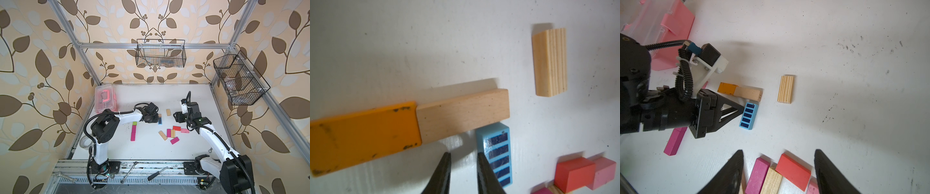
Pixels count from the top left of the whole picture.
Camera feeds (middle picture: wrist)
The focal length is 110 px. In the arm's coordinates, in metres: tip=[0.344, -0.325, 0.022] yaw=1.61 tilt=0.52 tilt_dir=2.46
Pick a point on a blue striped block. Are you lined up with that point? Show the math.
Blue striped block: pixel (496, 154)
Where the gripper would land: (463, 154)
Gap right in the picture ≈ 0.024 m
Gap up in the picture ≈ 0.004 m
Picture right, in the arm's axes = (cos(yaw), sin(yaw)) = (cos(1.61), sin(1.61)) = (-0.039, 0.999)
Picture up, in the arm's axes = (-sin(yaw), cos(yaw)) = (-0.999, -0.039)
Move = gap right × picture right + gap up × picture up = 0.024 × (-0.039, 0.999) + 0.004 × (-0.999, -0.039) = (-0.005, 0.024) m
Goal = tip + move = (0.344, -0.325) + (-0.005, 0.024) = (0.339, -0.301) m
Length of the move = √((-0.005)² + 0.024²) = 0.025 m
Lined up (within 0.02 m)? 0.025 ≥ 0.02, so no
